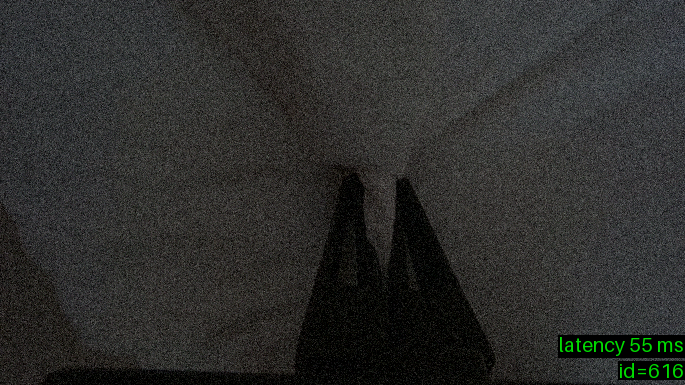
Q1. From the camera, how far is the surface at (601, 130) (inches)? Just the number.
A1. 5.9

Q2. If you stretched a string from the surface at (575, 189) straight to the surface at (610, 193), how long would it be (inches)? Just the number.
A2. 0.6

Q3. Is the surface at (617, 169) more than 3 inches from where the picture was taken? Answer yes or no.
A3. Yes

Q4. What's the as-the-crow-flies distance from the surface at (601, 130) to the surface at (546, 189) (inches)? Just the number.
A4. 1.4

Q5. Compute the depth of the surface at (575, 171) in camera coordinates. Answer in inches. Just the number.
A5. 6.0

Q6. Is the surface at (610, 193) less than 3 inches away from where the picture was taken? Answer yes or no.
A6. No

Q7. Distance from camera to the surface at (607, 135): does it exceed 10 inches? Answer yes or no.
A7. No

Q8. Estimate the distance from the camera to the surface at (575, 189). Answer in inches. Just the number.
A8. 6.0

